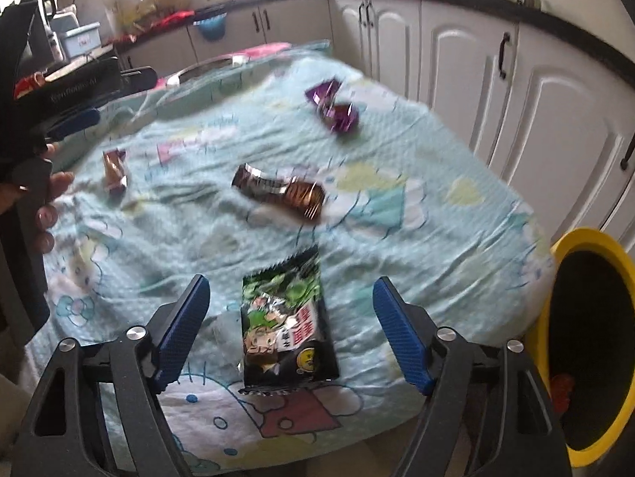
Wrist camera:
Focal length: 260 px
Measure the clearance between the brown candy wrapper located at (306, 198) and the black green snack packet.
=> 4 cm
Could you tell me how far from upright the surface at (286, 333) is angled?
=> 78°
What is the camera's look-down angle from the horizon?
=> 54°
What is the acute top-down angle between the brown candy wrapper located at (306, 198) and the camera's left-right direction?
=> 23°
